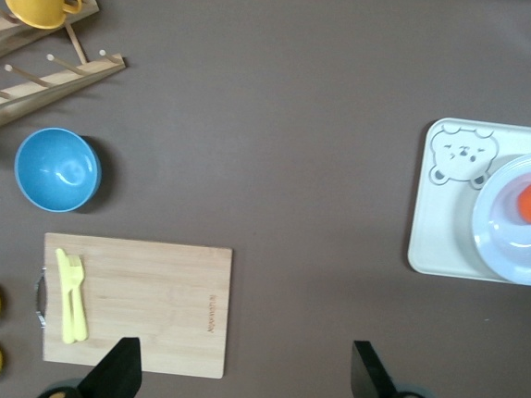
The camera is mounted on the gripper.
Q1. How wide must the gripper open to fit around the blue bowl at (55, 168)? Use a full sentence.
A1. The blue bowl at (55, 168) has a width of 13.2 centimeters.

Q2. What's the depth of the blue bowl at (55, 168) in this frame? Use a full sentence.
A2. From the look of it, the blue bowl at (55, 168) is 61.0 centimeters from the camera.

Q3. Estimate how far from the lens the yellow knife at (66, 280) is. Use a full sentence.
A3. Measured from the camera, the yellow knife at (66, 280) is 62.7 centimeters away.

